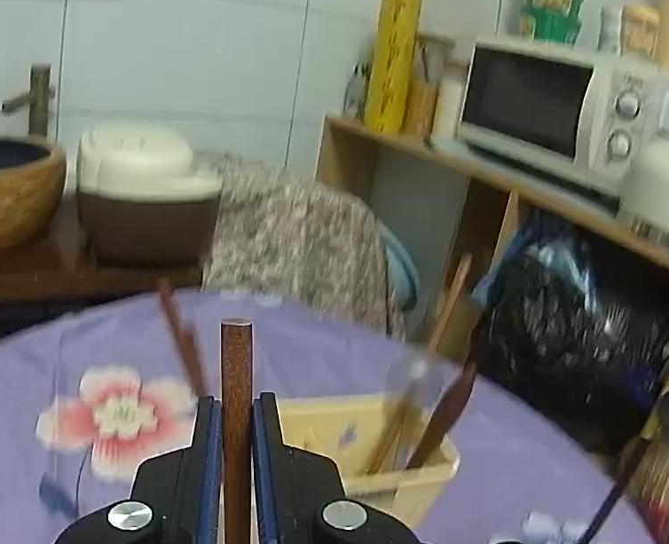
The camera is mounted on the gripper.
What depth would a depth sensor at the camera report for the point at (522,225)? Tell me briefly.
Looks like 38.4 in.
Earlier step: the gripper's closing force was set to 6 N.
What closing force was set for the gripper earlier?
6 N
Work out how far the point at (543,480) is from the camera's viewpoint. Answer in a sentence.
It's about 20.2 in away.
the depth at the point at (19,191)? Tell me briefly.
Somewhere near 28.0 in.
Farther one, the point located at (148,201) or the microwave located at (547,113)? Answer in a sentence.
The microwave, it's more distant.
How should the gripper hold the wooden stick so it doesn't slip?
Keep a firm, even grip on both sides of the stick and move it slowly.
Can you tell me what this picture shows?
A gripper holds a brown wooden stick above a table with a purple floral cloth and a pale yellow basket, with a microwave on a wooden shelf in the background.
